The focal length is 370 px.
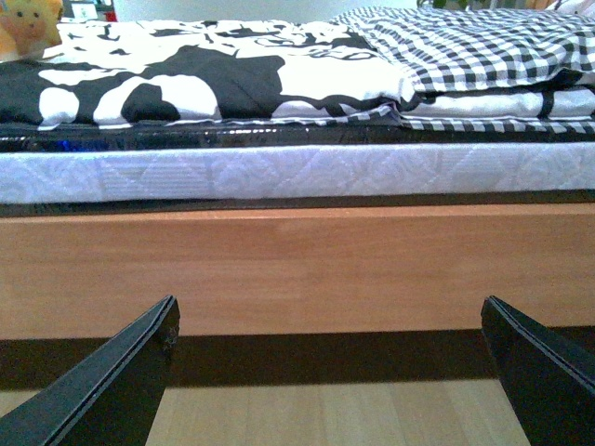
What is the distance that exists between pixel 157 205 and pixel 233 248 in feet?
0.286

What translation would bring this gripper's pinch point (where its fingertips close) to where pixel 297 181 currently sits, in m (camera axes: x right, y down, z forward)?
(-0.007, -0.069, 0.277)

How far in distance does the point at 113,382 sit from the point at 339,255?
0.321 m

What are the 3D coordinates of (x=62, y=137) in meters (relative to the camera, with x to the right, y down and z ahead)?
(-0.220, -0.085, 0.344)

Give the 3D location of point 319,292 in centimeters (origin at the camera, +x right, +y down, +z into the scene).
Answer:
(2.4, 7.1, 40.5)

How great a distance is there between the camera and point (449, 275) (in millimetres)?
399

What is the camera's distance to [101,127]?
360 millimetres

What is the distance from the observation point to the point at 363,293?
409 millimetres

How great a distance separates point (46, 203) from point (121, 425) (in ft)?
1.202

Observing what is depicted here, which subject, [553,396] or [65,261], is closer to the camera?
[553,396]

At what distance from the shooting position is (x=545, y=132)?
374 mm

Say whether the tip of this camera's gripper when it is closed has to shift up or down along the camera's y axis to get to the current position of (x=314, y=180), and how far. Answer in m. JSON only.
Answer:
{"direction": "up", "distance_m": 0.070}

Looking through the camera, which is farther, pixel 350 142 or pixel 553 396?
pixel 350 142

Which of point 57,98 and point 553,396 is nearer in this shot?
point 553,396

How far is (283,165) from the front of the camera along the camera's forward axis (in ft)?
1.204

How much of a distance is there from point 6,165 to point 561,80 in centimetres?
57.4

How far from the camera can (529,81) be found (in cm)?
39.0

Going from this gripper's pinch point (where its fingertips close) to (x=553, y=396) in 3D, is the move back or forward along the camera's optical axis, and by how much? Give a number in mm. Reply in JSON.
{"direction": "back", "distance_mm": 25}

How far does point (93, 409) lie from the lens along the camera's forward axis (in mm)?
65

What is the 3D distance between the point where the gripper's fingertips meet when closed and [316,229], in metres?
0.264

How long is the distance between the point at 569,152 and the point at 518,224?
0.295 ft

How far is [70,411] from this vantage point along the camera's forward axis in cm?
6.1

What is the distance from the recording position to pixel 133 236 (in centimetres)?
35.6

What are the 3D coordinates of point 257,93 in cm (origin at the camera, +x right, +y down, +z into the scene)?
(-4.1, -13.5, 37.3)

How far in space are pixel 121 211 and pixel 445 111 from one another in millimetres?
347
